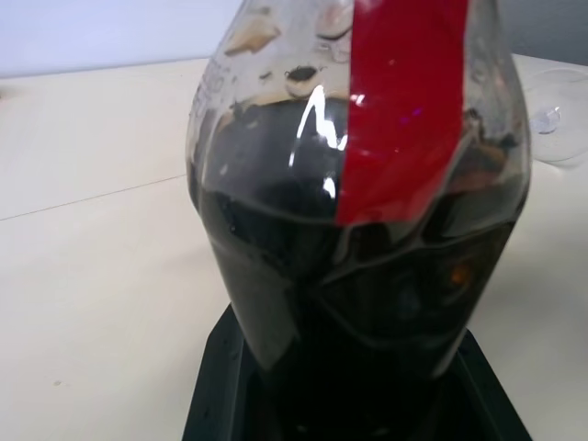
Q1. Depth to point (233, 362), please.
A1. 2.6 in.

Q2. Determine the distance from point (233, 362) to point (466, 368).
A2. 1.7 in.

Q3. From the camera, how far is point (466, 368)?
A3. 2.7 in.

